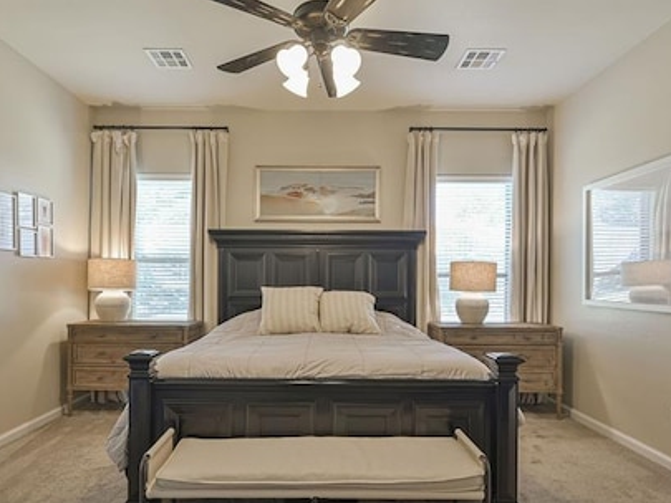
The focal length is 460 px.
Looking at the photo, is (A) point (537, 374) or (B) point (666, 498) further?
(A) point (537, 374)

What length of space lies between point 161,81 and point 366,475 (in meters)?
3.76

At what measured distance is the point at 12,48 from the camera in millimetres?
3615

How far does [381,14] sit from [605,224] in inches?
97.4

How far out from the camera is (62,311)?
4192 millimetres

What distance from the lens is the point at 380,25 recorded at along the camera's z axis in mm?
3345

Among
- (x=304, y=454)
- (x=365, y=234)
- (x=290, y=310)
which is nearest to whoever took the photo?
(x=304, y=454)

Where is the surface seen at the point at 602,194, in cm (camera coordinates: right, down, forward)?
(223, -47, 403)

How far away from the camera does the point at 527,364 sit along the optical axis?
4281mm

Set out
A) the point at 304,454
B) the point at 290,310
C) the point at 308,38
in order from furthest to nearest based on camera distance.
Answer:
the point at 290,310
the point at 308,38
the point at 304,454

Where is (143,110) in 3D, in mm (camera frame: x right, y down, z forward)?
(-2013, -1462, 4837)

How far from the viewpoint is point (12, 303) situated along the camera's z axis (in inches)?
138

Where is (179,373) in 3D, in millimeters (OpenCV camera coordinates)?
(-829, 649, 2365)

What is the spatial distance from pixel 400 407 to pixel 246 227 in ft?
9.44

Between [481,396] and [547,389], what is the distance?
2.19m

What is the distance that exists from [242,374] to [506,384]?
139 centimetres

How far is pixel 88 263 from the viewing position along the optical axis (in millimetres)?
4360

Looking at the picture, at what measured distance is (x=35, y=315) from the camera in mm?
3800

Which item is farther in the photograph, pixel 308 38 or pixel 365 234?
pixel 365 234

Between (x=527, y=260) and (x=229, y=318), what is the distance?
307cm

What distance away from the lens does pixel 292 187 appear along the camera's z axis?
15.8ft

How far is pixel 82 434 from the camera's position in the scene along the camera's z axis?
362 cm
